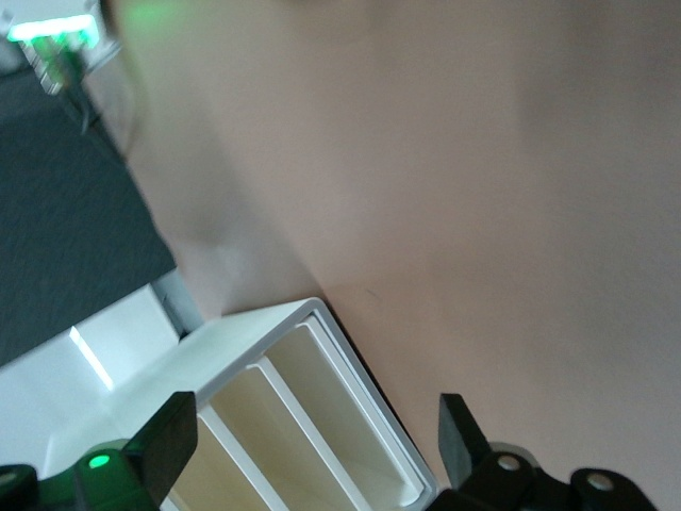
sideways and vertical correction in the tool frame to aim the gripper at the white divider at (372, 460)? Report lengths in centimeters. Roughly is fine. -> right by 5 centimeters, down by 22 centimeters
